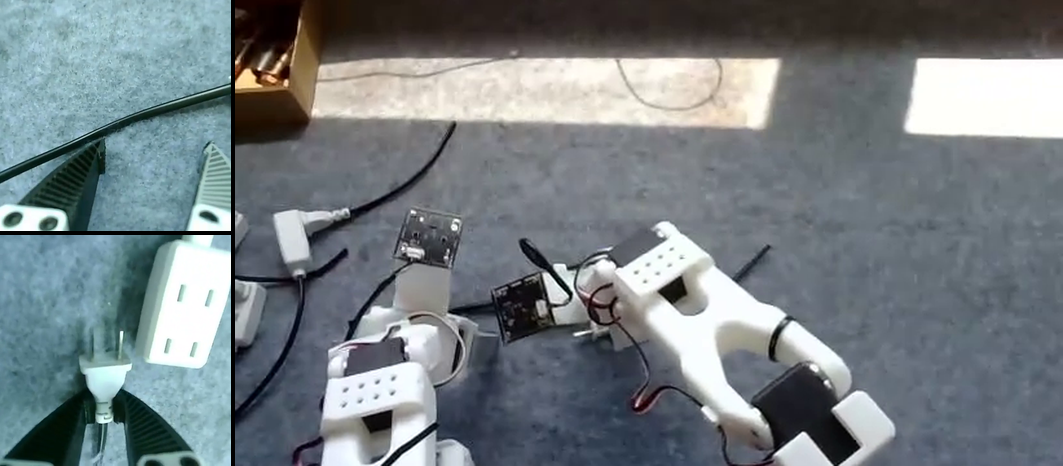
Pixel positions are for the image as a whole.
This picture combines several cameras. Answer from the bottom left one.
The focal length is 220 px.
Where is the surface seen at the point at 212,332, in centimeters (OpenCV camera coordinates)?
(4.3, -0.8, 9.7)

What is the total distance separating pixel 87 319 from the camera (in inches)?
3.65

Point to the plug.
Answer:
[103, 374]

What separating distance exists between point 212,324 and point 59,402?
81mm

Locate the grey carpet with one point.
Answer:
[16,307]

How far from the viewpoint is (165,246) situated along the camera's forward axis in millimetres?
85

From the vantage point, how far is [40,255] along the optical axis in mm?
81

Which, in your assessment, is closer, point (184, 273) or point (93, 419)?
point (184, 273)

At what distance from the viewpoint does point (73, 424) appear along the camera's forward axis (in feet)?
0.308

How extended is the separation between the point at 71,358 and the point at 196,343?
0.057m

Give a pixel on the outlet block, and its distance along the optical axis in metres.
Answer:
[184, 302], 0.091 metres

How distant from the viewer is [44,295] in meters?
0.087

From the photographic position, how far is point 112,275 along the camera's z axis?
0.282 ft

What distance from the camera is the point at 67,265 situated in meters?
0.083

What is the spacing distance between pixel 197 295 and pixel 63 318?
0.057 m

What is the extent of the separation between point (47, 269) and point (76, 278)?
0.036 ft

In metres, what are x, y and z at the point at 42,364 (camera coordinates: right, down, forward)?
(-0.033, 0.006, 0.100)

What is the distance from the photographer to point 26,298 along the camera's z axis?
0.287 feet

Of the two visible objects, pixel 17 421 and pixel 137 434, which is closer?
pixel 137 434
